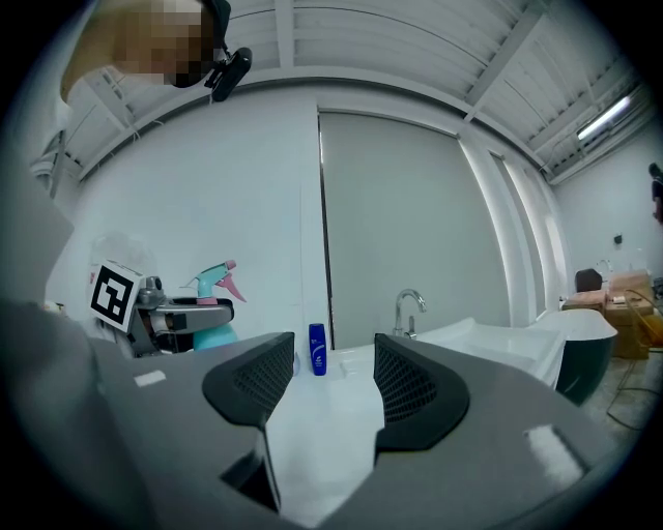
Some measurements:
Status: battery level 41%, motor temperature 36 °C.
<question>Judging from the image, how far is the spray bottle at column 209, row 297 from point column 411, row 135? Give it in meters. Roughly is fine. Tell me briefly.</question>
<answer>About 1.77 m.</answer>
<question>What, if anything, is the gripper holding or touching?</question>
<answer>Nothing, as far as can be seen.</answer>
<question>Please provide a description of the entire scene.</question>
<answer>The photo shows a bright white room with an exposed beamed ceiling, seen through a wide-angle lens with two dark, textured gripper jaws in the foreground. Beyond the jaws are a blue bottle, a spray bottle with a pink trigger, a card bearing a black and white square marker, and a white basin with a curved metal faucet. A person with a blurred face is partly visible at the upper left, and brown boxes or similar items are stacked at the right.</answer>
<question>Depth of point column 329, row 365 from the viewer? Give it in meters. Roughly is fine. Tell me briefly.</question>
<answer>Approximately 0.50 m.</answer>
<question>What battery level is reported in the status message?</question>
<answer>41%</answer>
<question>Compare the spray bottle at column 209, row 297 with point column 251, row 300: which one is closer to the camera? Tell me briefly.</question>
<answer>The spray bottle at column 209, row 297, I think.</answer>
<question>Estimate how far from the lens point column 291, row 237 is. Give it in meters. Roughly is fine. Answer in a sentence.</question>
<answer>The depth is 0.63 m.</answer>
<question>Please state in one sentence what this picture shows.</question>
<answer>The picture shows an open gripper facing a blue bottle on a white surface near a metal faucet in a white room.</answer>
